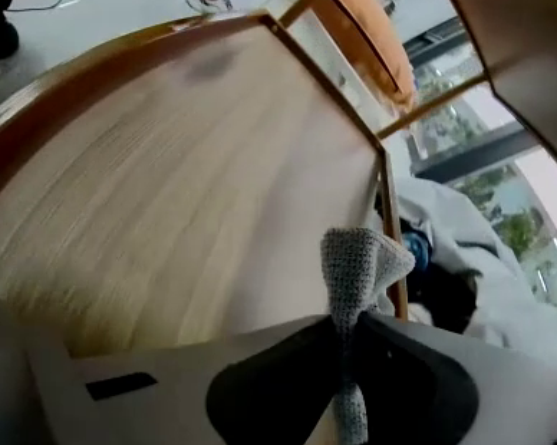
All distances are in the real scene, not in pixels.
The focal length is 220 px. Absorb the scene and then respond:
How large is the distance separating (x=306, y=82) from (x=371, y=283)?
0.265m

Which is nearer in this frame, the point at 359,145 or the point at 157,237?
the point at 157,237

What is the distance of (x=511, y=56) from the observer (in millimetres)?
94

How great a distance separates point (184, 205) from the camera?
0.125m

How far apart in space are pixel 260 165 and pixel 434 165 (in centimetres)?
83.5

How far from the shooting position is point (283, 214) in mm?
172

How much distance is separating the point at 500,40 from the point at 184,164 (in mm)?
303

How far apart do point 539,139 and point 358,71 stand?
0.485 metres

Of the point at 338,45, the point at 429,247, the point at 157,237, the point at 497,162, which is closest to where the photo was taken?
the point at 157,237

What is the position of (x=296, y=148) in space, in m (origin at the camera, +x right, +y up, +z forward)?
(0.015, 0.071, 0.204)

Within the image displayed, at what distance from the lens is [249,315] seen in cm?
12.9

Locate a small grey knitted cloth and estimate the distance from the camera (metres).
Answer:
(355, 264), 0.096 metres

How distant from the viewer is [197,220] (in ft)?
0.418

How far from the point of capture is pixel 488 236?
0.988 feet

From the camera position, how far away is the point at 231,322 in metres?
0.121

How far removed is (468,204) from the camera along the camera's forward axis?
1.154 feet

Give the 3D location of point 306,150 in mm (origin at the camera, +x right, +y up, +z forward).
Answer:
(26, 74, 214)

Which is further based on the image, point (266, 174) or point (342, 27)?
point (342, 27)
